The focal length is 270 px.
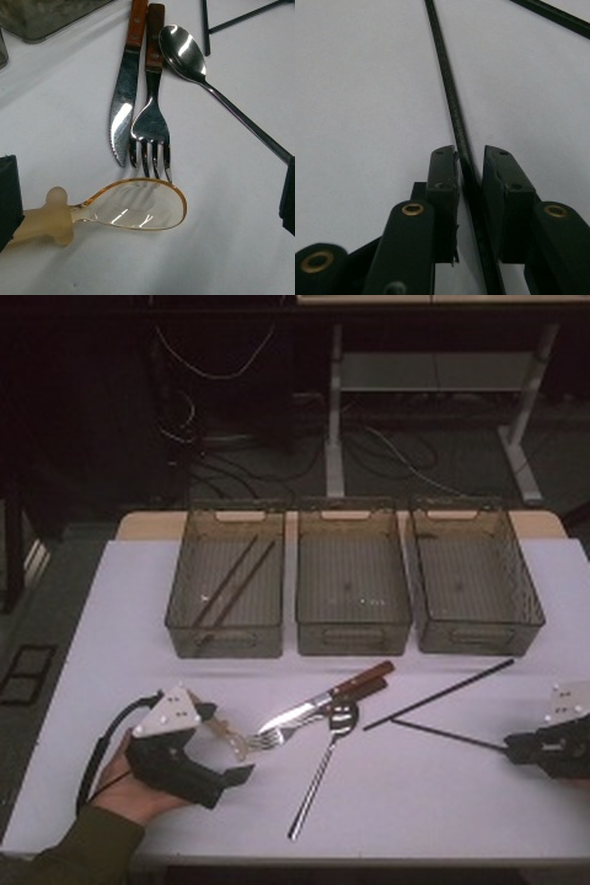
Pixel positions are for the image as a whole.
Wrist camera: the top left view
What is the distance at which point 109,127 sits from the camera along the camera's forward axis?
16.2 centimetres

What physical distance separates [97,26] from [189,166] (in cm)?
15.7

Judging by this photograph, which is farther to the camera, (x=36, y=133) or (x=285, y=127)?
(x=285, y=127)

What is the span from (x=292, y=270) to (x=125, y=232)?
80 millimetres

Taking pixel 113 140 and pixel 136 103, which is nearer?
pixel 113 140

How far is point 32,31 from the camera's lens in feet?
0.648

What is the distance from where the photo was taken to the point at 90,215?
0.387 ft

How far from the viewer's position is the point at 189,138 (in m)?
0.170

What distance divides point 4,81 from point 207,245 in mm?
163

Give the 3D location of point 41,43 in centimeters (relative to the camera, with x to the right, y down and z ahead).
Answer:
(-8.5, -8.3, 20.7)

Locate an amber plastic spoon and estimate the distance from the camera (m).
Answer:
[136, 205], 0.132 m

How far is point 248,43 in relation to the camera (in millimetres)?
253

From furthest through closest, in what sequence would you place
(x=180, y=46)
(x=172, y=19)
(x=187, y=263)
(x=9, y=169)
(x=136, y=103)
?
(x=172, y=19)
(x=180, y=46)
(x=136, y=103)
(x=187, y=263)
(x=9, y=169)

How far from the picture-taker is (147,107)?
17.5cm

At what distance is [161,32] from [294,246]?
164 mm

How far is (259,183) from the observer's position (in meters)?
0.157

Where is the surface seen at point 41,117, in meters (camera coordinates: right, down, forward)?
(-0.066, -0.019, 0.161)

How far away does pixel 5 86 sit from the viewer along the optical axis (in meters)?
0.173

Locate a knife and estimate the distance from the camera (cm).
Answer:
[124, 92], 18.0 cm
